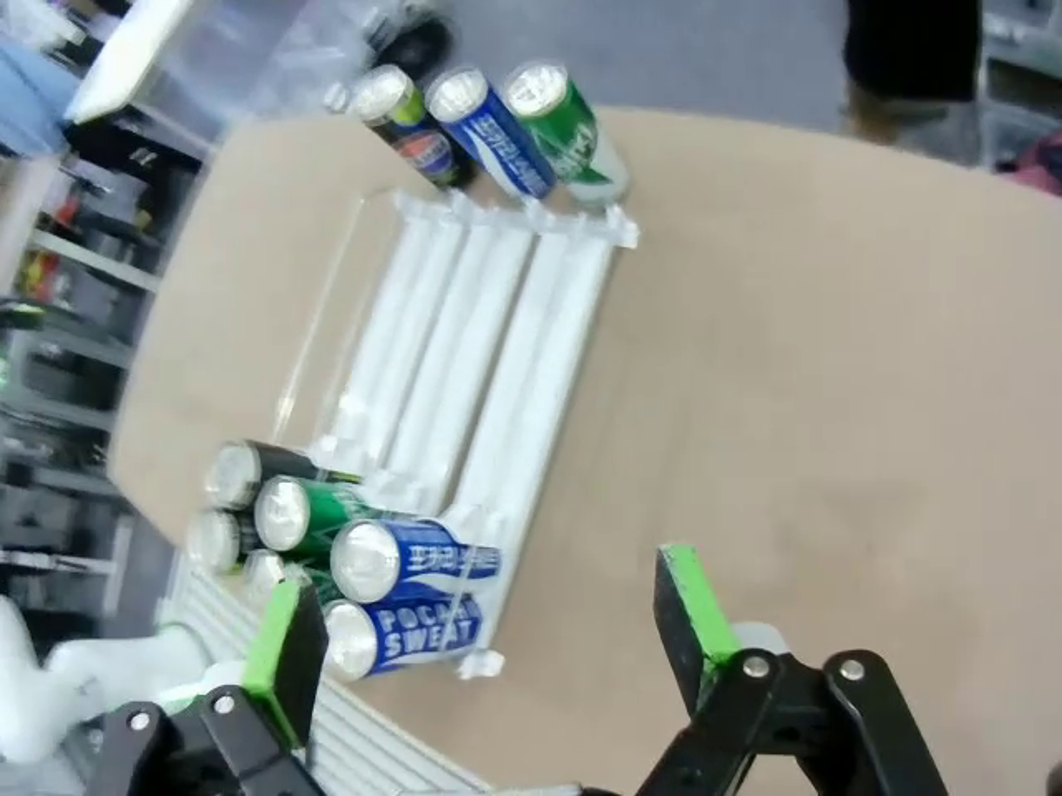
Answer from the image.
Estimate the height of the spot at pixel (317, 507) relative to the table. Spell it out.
thirteen centimetres
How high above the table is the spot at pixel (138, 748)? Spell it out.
thirty-eight centimetres
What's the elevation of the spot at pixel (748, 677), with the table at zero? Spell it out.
thirty-two centimetres
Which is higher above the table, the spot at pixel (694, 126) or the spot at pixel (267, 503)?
the spot at pixel (267, 503)
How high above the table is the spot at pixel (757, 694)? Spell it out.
thirty-three centimetres
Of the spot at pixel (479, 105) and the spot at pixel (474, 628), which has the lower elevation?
the spot at pixel (474, 628)
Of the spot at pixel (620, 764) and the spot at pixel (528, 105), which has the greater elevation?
the spot at pixel (528, 105)
